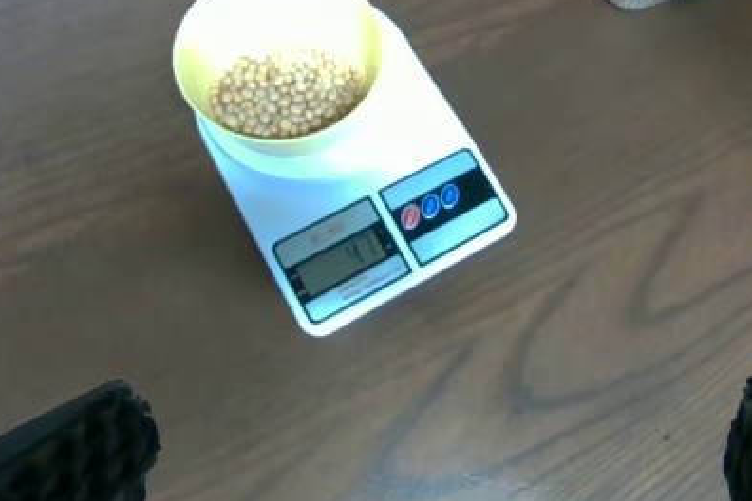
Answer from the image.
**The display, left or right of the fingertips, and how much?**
Estimate: 5.5 centimetres left.

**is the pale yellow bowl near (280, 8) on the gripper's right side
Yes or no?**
No

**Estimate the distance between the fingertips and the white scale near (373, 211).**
About 29.1 centimetres straight-line.

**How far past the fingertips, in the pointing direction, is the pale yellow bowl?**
32.8 centimetres in the pointing direction.

